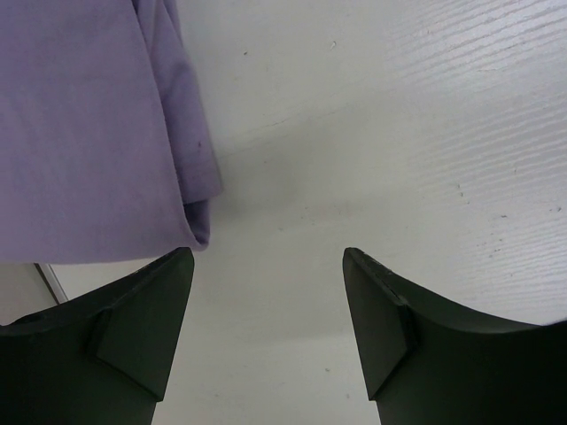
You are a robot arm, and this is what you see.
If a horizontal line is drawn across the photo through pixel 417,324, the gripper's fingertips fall above it.
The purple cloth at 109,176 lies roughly 4 in from the fingertips.
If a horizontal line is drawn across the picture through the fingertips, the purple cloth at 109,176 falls above it.
